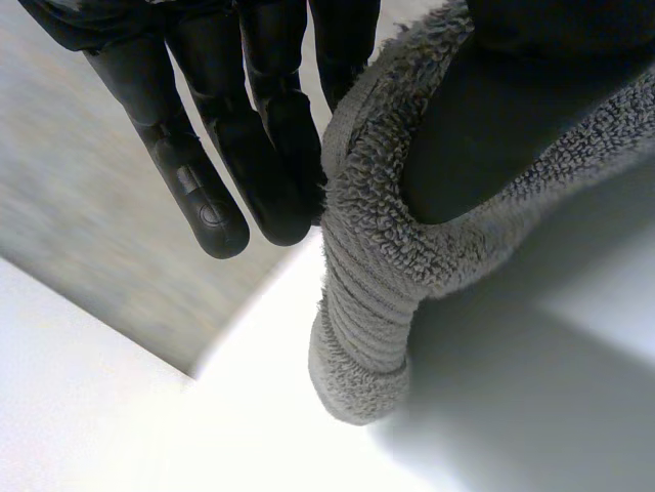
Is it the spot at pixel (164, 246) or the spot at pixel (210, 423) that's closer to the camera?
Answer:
spot at pixel (210, 423)
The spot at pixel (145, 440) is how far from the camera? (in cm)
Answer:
49.2
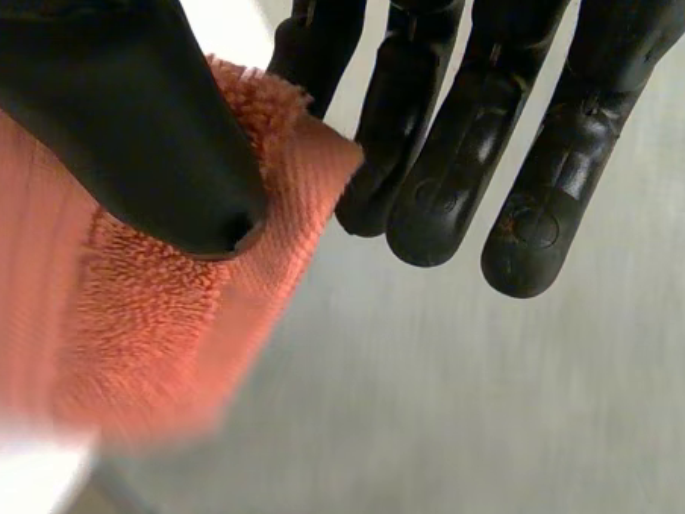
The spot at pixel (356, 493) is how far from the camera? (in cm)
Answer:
99.9
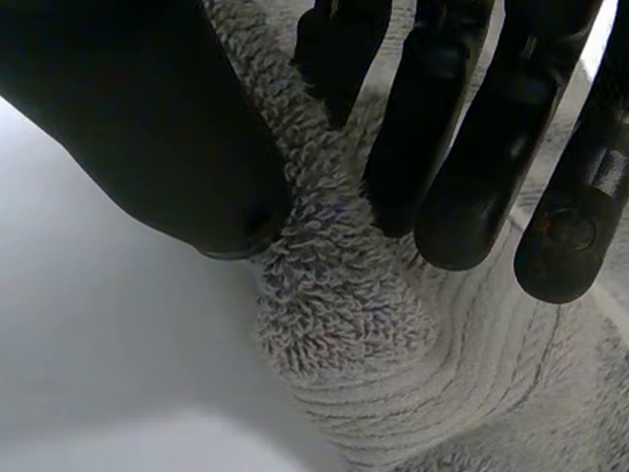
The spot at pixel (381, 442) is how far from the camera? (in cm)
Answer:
15.2
